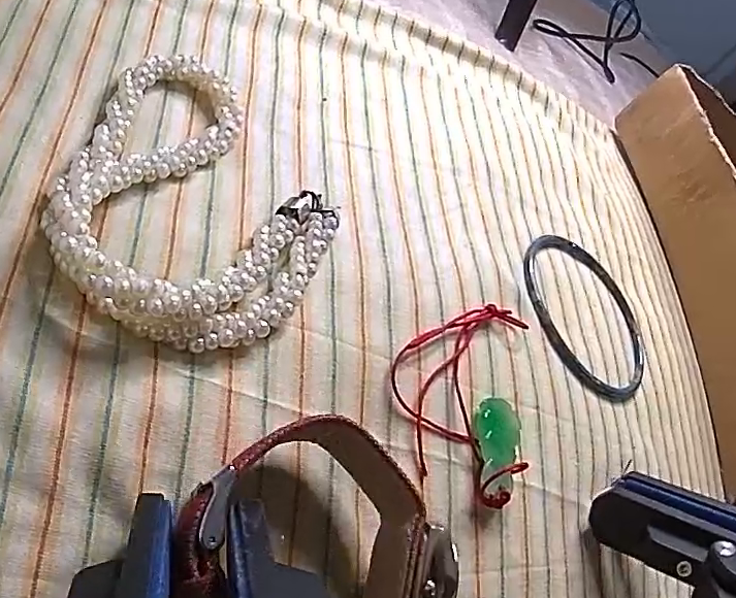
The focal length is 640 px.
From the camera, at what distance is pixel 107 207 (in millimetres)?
151

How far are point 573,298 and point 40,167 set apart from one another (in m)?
0.197

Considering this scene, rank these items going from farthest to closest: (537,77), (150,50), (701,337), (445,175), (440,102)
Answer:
(537,77)
(701,337)
(440,102)
(445,175)
(150,50)

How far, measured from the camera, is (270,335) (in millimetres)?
159

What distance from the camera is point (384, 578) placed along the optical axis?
0.421 feet

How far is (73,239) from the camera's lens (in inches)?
4.93

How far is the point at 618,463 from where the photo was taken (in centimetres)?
21.6

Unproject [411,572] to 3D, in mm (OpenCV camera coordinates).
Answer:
(11, 56, 124)

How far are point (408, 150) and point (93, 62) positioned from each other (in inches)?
4.56

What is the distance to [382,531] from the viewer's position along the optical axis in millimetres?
137

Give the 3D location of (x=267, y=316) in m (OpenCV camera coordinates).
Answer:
(-0.025, 0.004, 0.157)

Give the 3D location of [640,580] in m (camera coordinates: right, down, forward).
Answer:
(0.103, 0.094, 0.196)

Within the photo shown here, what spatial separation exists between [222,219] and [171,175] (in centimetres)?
1.9

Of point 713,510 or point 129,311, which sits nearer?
point 129,311

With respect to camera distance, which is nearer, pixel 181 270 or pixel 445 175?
pixel 181 270

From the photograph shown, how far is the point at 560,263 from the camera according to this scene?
0.255m

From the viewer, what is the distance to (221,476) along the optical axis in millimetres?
117

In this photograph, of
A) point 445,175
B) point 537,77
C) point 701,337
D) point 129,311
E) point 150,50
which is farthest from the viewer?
point 537,77

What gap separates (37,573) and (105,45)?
15.8cm

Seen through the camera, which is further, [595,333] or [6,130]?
[595,333]

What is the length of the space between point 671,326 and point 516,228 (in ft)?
0.351

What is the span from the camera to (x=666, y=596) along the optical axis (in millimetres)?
201

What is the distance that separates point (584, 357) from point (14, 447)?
195mm
